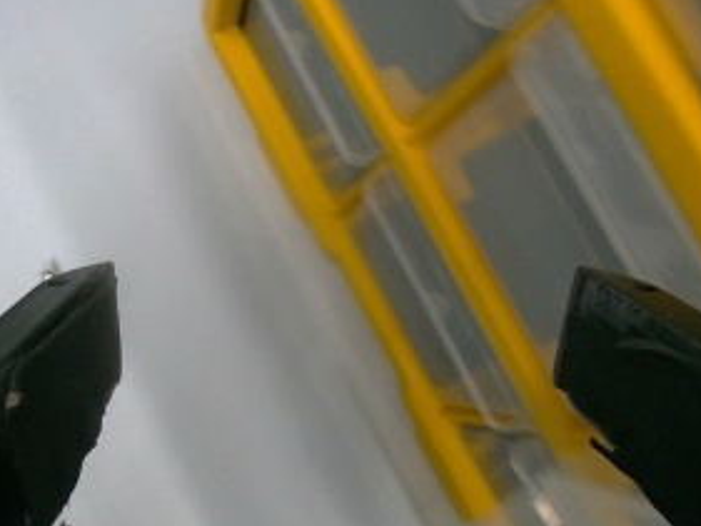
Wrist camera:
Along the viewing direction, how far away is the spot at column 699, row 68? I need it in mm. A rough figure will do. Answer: 119
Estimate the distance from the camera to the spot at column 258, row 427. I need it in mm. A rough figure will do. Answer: 287
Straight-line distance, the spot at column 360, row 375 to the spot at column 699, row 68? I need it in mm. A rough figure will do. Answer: 227
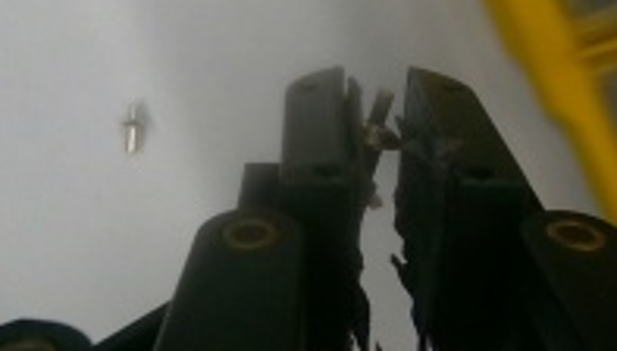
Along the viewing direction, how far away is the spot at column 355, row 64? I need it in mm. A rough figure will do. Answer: 249
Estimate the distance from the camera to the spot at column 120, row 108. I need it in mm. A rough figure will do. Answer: 241
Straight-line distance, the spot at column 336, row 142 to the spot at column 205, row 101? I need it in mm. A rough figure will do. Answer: 162
